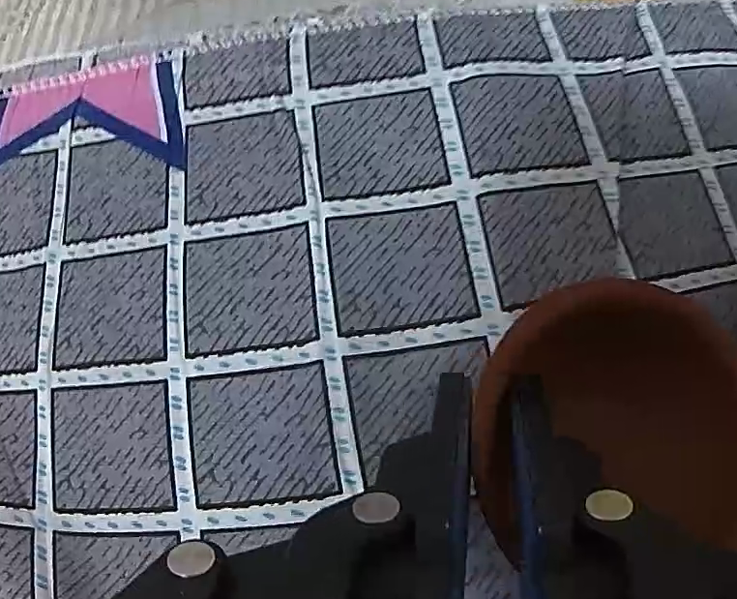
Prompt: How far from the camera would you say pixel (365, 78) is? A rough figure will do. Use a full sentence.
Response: Relative to the camera, pixel (365, 78) sits at a depth of 18 cm.

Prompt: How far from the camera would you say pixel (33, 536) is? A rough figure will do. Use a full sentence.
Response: Relative to the camera, pixel (33, 536) sits at a depth of 13 cm.

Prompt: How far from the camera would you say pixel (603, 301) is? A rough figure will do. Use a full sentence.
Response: Relative to the camera, pixel (603, 301) sits at a depth of 12 cm.

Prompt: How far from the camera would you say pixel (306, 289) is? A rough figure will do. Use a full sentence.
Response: Relative to the camera, pixel (306, 289) sits at a depth of 16 cm.

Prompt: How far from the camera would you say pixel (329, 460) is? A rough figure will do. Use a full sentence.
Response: Relative to the camera, pixel (329, 460) sits at a depth of 14 cm.

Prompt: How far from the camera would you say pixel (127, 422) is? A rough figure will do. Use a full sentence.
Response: Relative to the camera, pixel (127, 422) sits at a depth of 15 cm.

